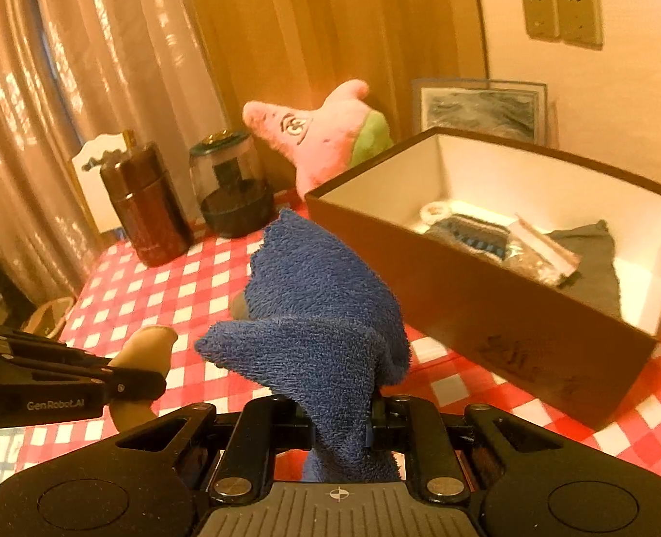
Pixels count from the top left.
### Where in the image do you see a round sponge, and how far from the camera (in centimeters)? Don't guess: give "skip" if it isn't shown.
skip

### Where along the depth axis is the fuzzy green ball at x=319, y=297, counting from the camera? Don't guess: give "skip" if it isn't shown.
skip

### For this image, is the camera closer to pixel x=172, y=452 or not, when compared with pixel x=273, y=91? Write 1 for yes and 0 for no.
1

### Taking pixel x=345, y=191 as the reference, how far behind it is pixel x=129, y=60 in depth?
70.1 cm

